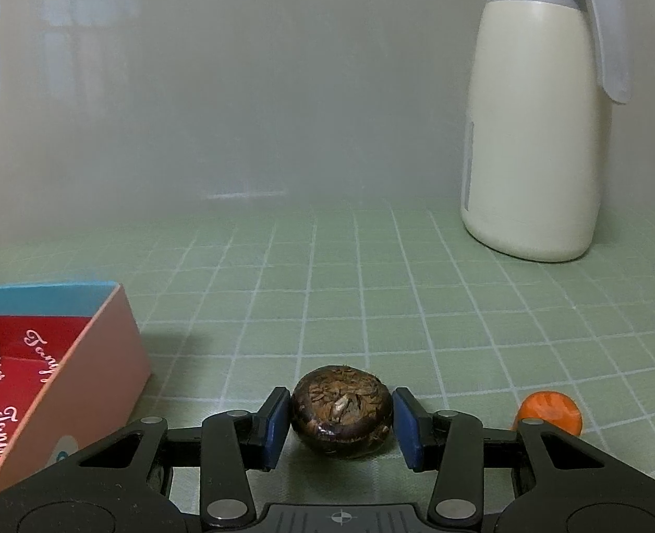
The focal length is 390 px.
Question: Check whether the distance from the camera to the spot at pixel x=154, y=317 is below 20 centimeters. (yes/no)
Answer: No

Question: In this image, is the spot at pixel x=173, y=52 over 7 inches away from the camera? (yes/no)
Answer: Yes

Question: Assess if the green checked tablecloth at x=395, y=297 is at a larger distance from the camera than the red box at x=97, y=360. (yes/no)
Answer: Yes

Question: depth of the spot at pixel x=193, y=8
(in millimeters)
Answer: 327 millimeters

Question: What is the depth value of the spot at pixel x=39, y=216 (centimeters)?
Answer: 44.3 centimeters

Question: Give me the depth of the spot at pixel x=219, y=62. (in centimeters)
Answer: 35.4 centimeters

